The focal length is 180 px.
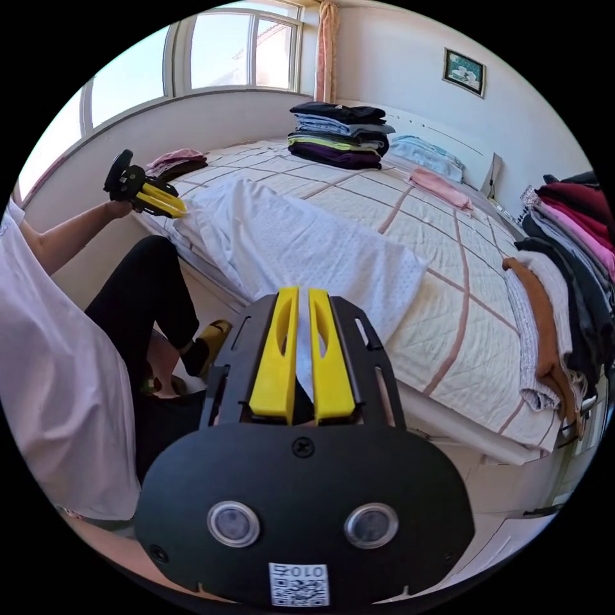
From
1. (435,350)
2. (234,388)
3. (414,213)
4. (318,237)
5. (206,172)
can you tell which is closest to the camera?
(234,388)

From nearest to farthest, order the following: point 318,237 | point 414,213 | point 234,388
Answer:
point 234,388, point 318,237, point 414,213

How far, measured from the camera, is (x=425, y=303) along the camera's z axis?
19.7 cm

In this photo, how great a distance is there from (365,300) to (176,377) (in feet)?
2.372

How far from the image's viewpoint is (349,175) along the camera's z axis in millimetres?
433

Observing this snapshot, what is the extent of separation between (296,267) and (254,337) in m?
0.166

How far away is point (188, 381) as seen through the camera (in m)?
0.598

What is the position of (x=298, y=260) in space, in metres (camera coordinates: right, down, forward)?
(-0.012, -0.072, 0.233)

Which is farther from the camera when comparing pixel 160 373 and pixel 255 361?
pixel 160 373

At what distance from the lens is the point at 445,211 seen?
38.3 cm

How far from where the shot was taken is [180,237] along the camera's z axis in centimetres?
34.0

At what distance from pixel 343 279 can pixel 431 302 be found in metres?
0.119

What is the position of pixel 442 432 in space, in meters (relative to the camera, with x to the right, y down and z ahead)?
(0.224, 0.195, 0.206)

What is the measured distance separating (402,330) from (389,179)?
0.576m

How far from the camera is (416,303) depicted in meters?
0.198

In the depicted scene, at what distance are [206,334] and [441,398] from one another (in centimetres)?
73.6

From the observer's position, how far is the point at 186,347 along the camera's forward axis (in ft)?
1.681

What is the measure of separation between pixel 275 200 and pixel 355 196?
17.6 centimetres

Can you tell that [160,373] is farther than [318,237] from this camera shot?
Yes

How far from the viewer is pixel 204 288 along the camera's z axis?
0.839 m

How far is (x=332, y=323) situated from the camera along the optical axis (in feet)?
0.305

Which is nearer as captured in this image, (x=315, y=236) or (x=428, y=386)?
(x=428, y=386)

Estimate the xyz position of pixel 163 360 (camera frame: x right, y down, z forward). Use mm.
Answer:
(-397, 128, 394)
